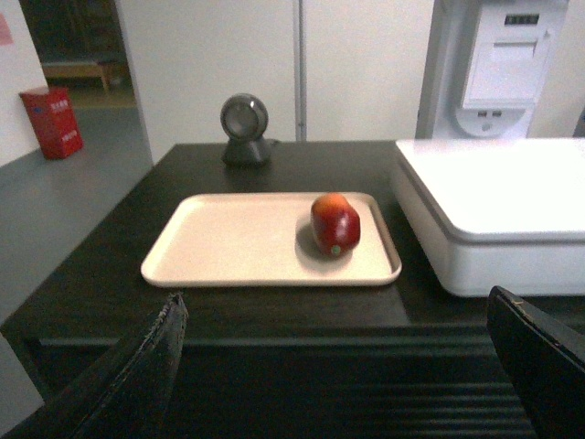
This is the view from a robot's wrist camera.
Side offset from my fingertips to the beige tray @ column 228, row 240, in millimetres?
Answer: 103 mm to the left
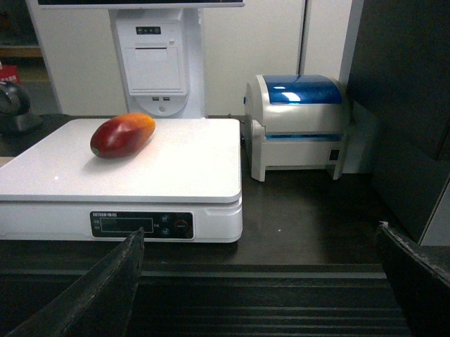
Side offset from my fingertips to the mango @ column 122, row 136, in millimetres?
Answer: 166 mm to the left
